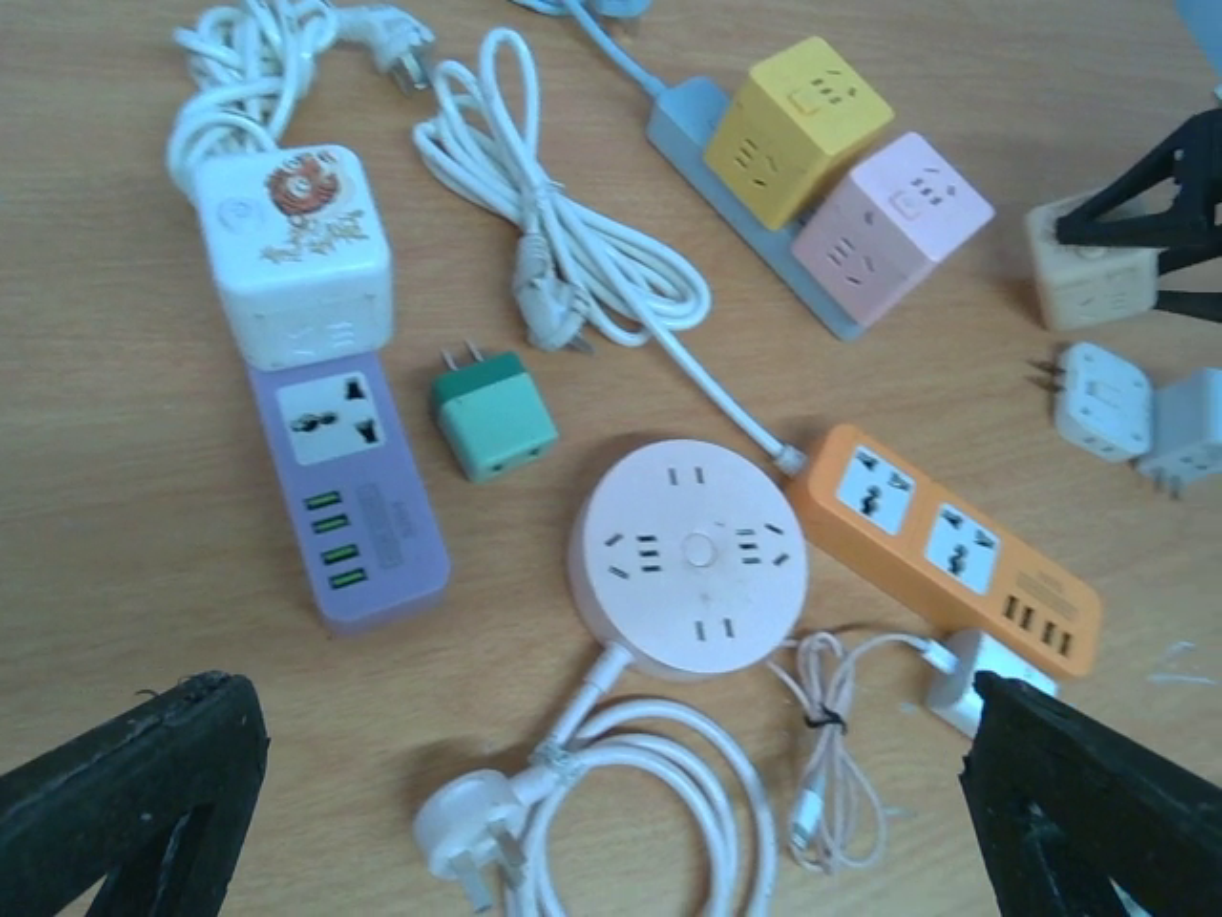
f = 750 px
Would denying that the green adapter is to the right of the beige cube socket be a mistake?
No.
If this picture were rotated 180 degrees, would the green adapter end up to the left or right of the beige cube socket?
Right.
